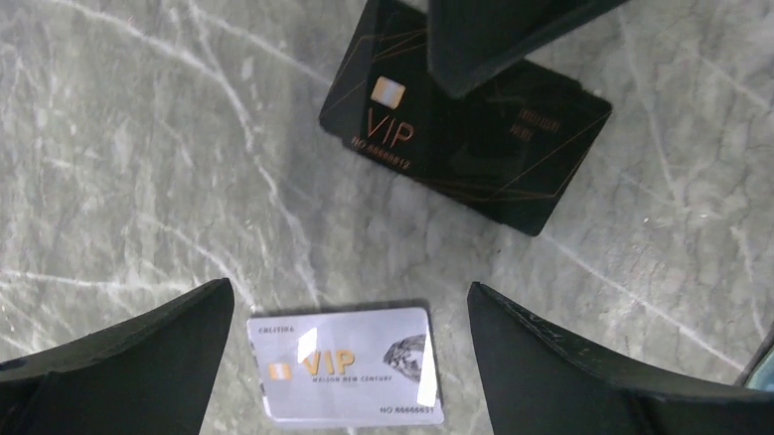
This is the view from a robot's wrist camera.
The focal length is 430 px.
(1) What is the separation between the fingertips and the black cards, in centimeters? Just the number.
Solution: 7.4
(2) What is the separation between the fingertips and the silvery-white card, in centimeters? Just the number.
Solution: 6.2
